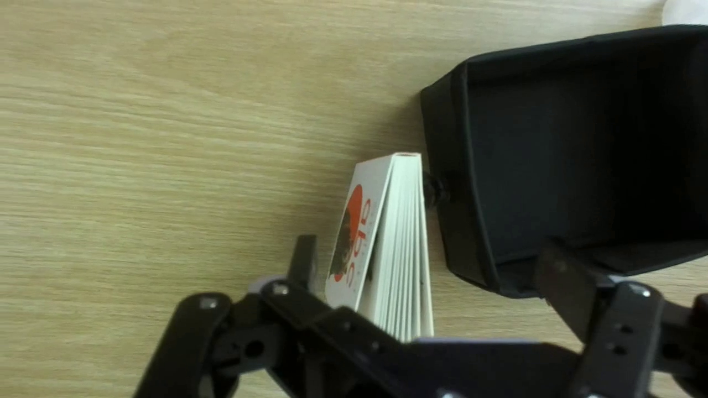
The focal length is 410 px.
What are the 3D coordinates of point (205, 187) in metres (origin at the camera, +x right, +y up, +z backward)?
(-0.097, 0.009, -0.265)

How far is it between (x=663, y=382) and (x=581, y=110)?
0.767ft

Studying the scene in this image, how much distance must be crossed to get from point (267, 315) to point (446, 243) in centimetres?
18.8

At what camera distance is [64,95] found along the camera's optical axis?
25.1cm

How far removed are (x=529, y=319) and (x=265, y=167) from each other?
22.5 centimetres

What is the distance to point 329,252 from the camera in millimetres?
280

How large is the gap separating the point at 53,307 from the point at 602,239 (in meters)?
0.378

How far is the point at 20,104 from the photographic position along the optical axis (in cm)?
24.7

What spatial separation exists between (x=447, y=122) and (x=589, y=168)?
136 mm

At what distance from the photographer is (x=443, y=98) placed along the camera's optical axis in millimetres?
239

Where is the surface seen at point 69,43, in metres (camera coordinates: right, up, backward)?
(-0.175, 0.097, -0.250)

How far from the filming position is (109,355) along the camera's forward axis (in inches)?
10.23

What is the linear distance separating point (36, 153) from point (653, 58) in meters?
0.403

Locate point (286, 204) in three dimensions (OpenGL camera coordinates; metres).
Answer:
(-0.046, -0.003, -0.274)

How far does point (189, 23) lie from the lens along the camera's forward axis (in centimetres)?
26.1

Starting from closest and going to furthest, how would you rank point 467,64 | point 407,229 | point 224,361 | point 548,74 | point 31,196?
1. point 224,361
2. point 407,229
3. point 467,64
4. point 31,196
5. point 548,74

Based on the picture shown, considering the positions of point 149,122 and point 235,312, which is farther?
point 149,122

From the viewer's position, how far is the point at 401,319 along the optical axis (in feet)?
0.592

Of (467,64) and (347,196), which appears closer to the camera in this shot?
(467,64)

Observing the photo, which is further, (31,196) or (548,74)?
(548,74)

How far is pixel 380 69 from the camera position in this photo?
0.923 feet

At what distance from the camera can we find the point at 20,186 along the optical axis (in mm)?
248

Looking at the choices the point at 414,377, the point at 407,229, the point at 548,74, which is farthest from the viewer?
the point at 548,74
